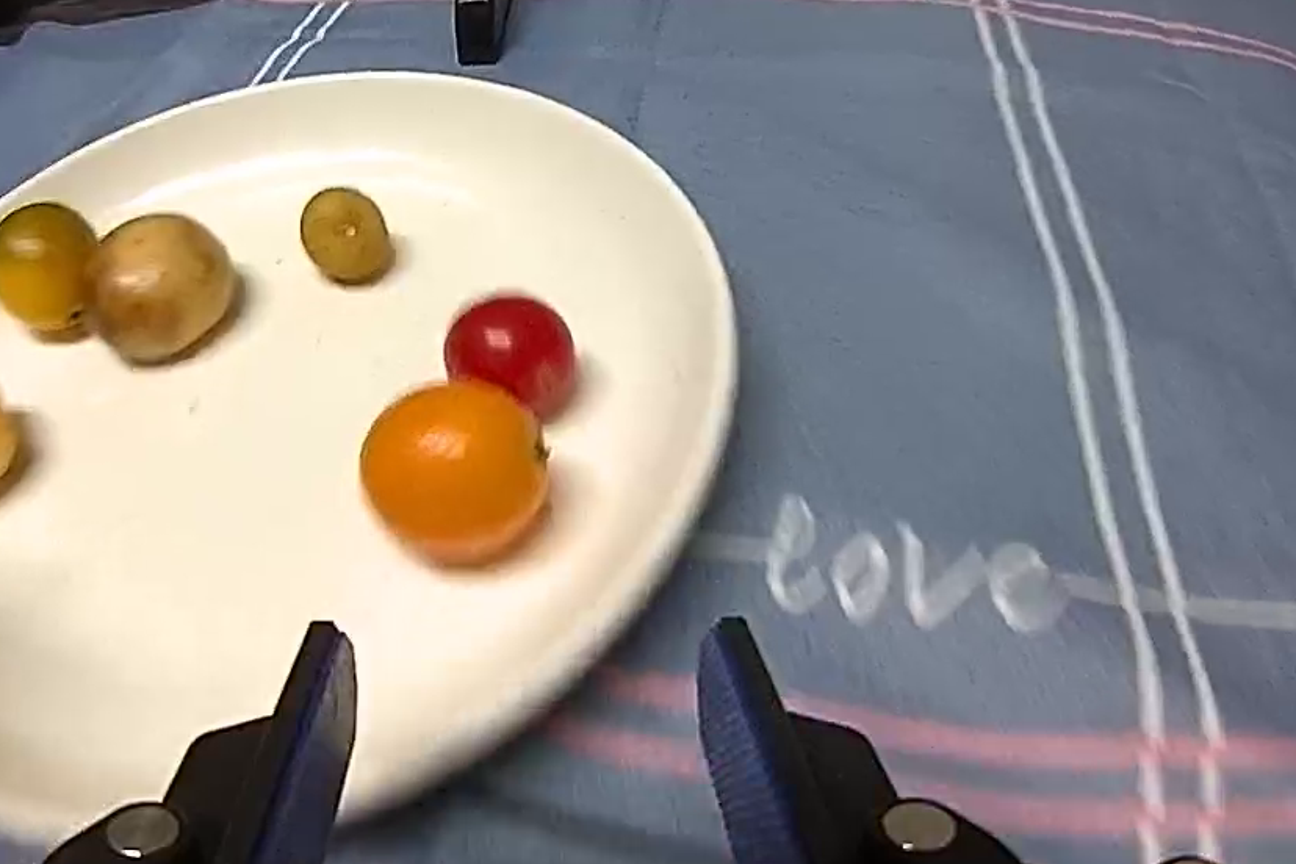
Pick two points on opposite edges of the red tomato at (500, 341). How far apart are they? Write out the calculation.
Physical span ≈ 3.1 cm
Edge pixels: (456, 321), (575, 377)
Span in pixels = √((575 − 456)² + (377 − 321)²) = 132 px
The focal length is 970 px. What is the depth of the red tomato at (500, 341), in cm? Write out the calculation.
Depth = focal length × physical span ÷ span in pixels = 970 × 3.1 ÷ 132 = 22.8 cm
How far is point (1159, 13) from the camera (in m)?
0.345
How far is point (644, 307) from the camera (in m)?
0.241
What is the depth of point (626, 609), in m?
0.170
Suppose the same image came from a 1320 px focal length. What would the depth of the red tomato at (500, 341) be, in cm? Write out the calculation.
Depth = focal length × physical span ÷ span in pixels = 1320 × 3.1 ÷ 132 = 31.0 cm
